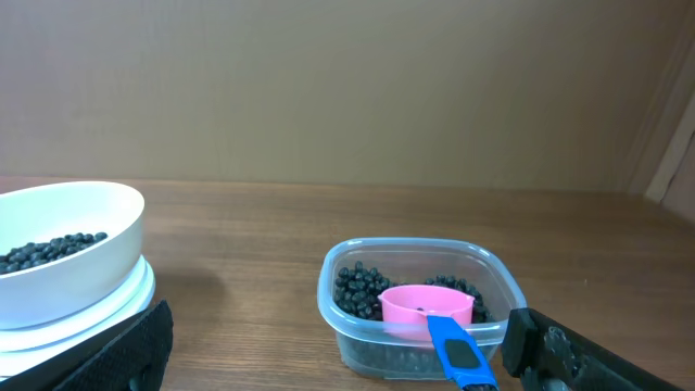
<question>Distance the end effector must still advance to draw even with the white bowl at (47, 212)? Use m. Leave out the unit.</question>
<answer>0.245</answer>
<question>By how much, and which way, is the white bowl off to the side of the gripper? Use m.</question>
<answer>left 0.307</answer>
